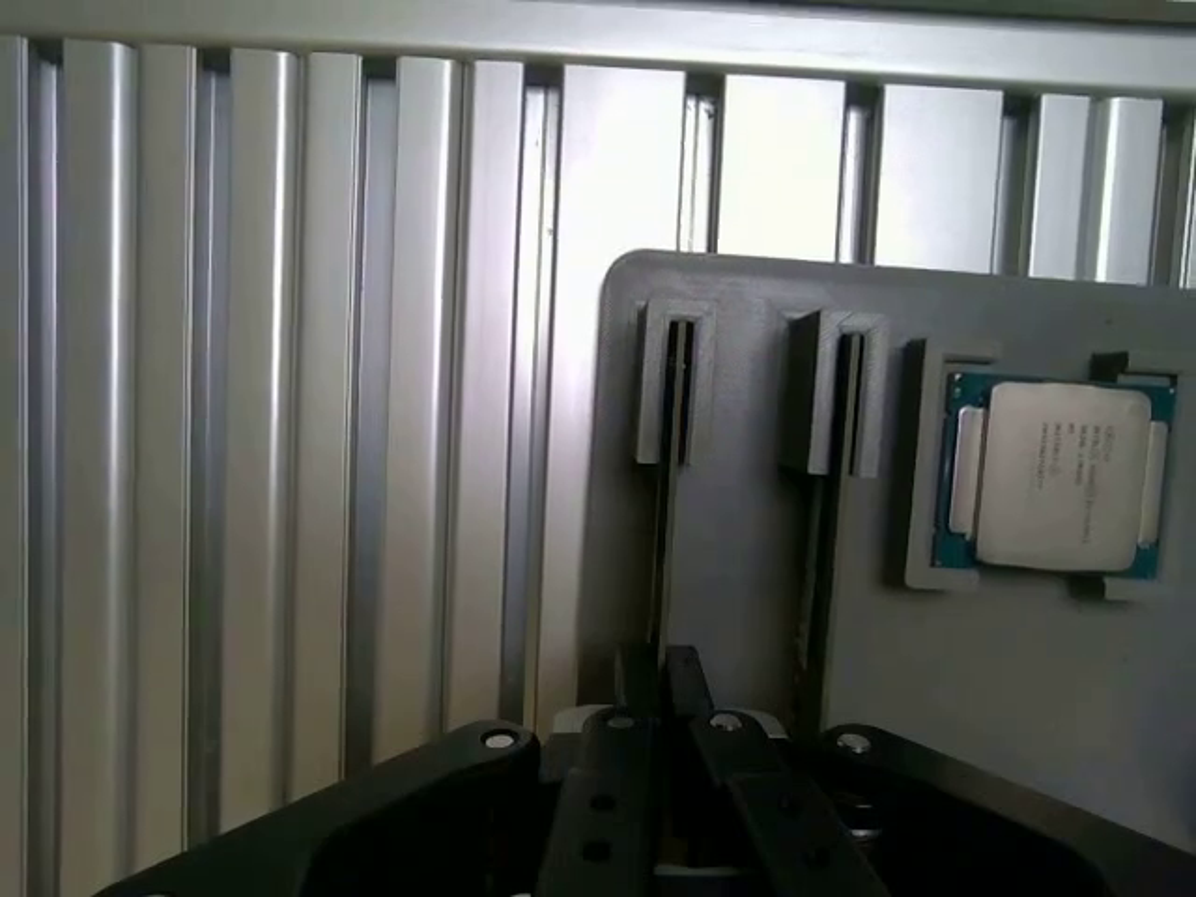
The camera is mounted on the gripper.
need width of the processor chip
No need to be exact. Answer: 5 centimeters.
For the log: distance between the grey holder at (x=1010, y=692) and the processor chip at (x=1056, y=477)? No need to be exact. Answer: 6 centimeters.
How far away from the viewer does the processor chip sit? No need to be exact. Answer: 16 centimeters.
